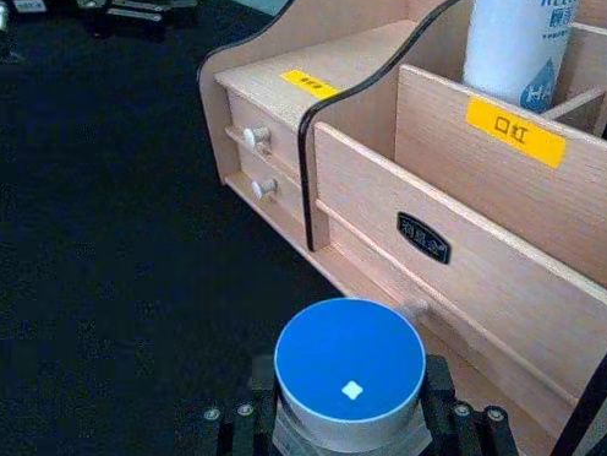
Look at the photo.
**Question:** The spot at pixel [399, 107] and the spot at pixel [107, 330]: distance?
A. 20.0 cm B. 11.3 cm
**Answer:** A

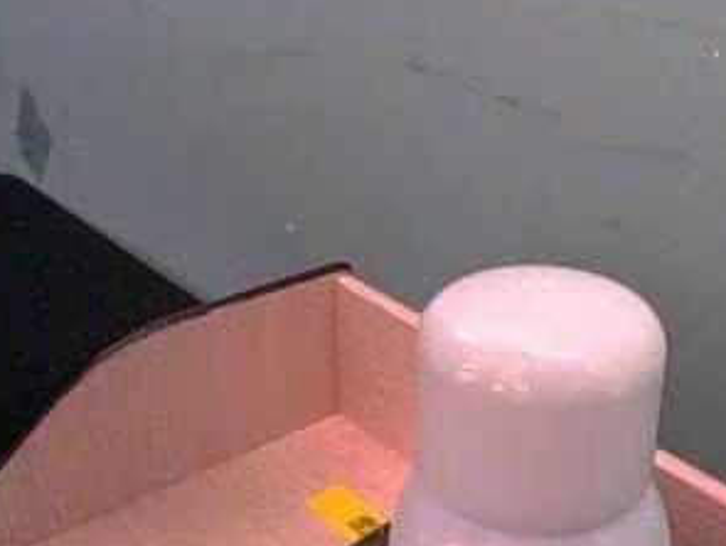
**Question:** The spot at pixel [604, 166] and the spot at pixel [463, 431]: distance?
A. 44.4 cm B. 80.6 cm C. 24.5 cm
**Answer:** C

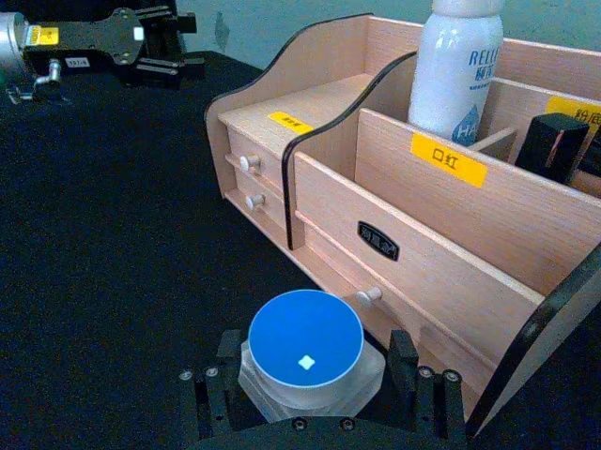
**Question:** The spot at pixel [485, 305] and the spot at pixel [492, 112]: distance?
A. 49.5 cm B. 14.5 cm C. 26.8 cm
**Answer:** B

